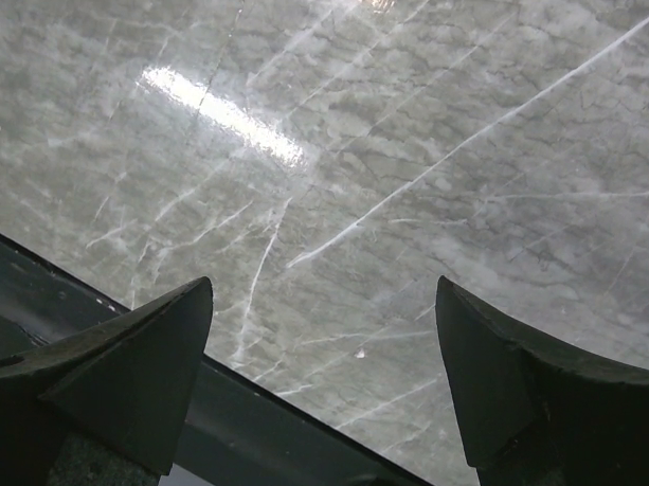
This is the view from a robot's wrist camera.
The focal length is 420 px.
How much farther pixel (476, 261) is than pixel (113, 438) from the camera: 171 millimetres.
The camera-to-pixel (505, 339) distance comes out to 88 millimetres.
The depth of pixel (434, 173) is 243 millimetres.
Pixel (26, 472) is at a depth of 67 millimetres.
